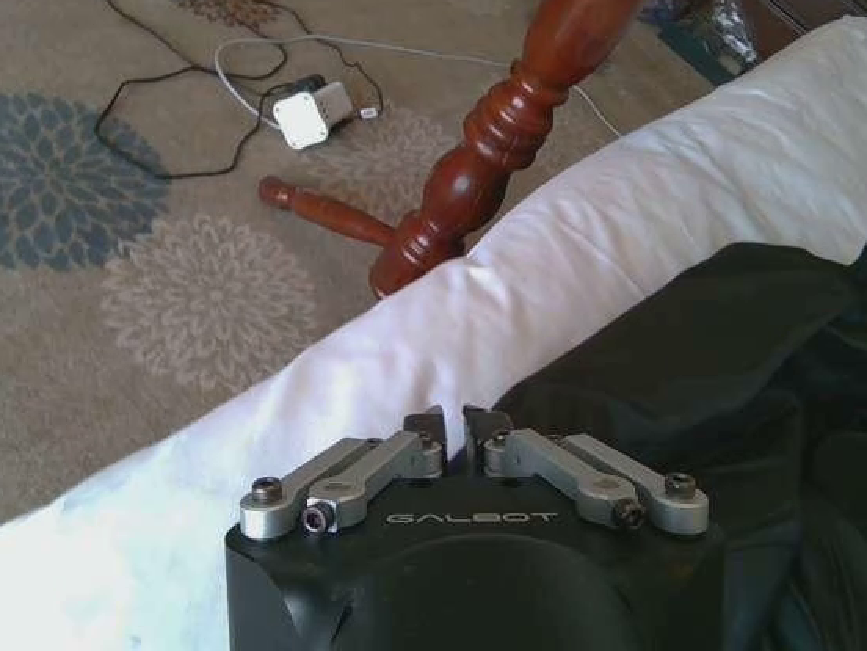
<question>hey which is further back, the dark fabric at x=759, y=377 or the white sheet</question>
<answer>the white sheet</answer>
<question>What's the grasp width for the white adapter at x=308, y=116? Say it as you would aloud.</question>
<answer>four inches</answer>
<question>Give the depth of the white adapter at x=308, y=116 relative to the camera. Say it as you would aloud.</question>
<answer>forty-eight inches</answer>
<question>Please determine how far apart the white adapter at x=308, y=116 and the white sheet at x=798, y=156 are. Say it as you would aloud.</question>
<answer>thirty-four inches</answer>
